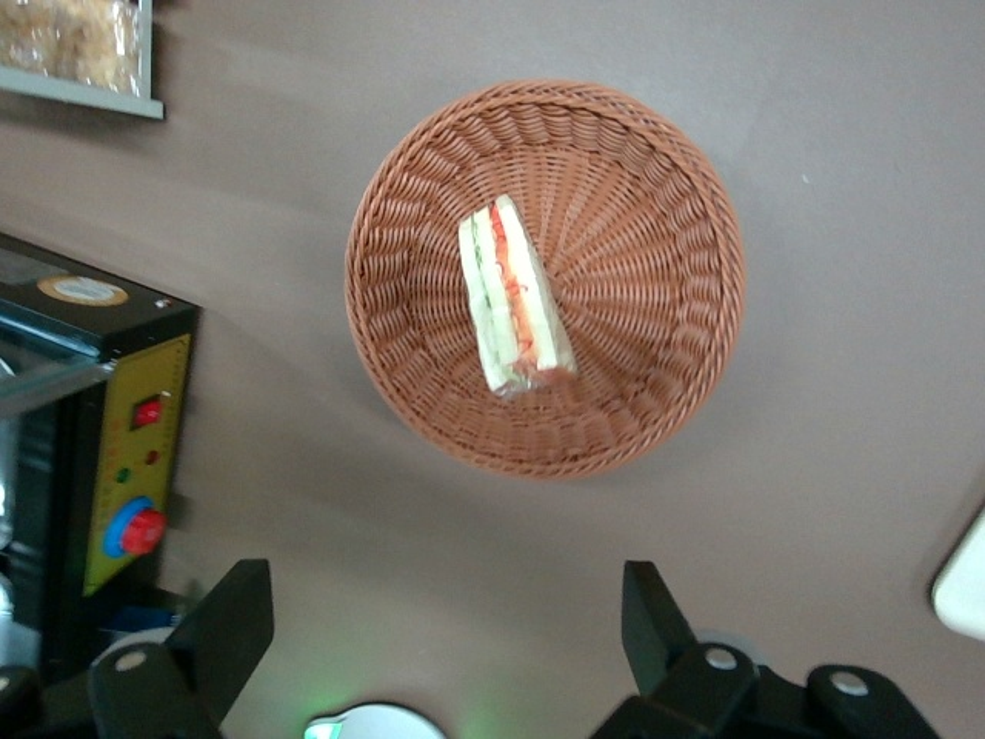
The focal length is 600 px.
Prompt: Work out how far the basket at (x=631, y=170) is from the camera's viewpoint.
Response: 43.9 centimetres

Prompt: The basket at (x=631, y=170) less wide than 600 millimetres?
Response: Yes

